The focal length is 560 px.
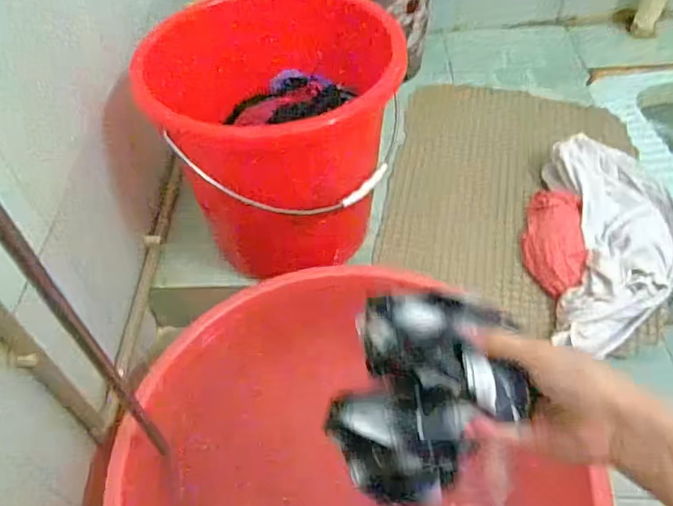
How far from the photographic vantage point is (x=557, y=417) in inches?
14.83

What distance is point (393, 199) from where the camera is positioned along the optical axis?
1.035 meters

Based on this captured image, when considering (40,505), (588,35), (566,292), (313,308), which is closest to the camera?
(40,505)

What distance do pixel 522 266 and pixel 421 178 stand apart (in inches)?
10.47

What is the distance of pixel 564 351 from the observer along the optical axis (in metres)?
0.354

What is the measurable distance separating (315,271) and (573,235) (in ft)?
1.361

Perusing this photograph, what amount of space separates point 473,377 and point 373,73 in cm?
53.2

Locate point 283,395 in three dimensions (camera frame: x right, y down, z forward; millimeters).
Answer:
(-70, 186, 726)

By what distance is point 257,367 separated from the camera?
74.2 centimetres

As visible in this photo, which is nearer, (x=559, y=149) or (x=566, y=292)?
(x=566, y=292)

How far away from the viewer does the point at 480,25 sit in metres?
1.383

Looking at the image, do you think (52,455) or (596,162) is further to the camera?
(596,162)

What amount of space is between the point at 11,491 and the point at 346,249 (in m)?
0.562

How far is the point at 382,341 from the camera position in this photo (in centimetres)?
42.2

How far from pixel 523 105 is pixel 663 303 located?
50.1 centimetres

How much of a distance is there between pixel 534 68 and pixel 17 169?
1.118 metres

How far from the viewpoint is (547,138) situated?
110.5 centimetres

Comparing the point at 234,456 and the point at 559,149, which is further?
the point at 559,149

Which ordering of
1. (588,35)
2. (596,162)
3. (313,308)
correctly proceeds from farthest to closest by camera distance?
(588,35) → (596,162) → (313,308)

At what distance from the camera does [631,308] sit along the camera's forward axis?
83.2cm

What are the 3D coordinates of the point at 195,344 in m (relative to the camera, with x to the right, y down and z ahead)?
(-0.194, 0.126, 0.758)

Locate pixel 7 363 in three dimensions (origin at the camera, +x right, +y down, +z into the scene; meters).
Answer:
(-0.344, 0.115, 0.567)

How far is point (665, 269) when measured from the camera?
849mm
